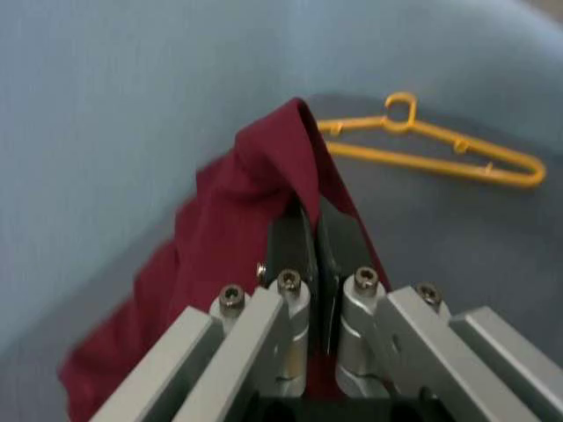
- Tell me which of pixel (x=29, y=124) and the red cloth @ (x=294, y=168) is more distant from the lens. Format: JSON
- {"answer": "pixel (x=29, y=124)"}
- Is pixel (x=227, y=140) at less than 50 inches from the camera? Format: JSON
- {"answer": true}
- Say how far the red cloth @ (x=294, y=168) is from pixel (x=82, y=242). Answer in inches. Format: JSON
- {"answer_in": 18.8}
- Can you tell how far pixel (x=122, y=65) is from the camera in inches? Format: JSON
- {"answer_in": 17.9}
